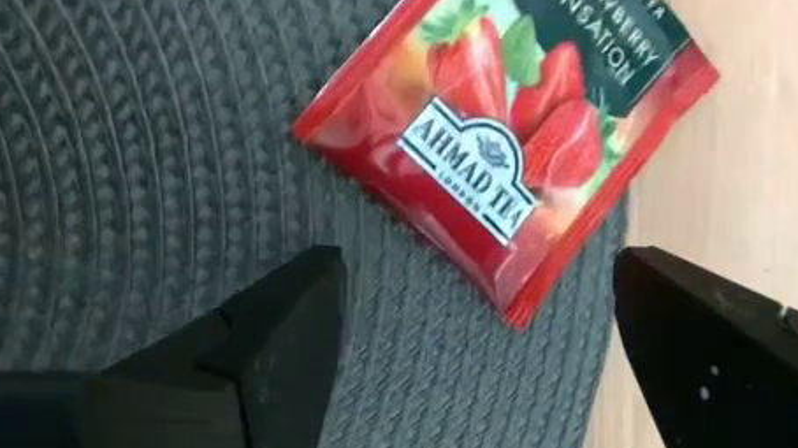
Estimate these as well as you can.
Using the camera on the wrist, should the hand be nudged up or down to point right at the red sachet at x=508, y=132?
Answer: up
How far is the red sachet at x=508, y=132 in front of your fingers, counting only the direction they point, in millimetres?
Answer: approx. 10 mm
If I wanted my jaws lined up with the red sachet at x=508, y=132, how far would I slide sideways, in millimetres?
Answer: right 6 mm
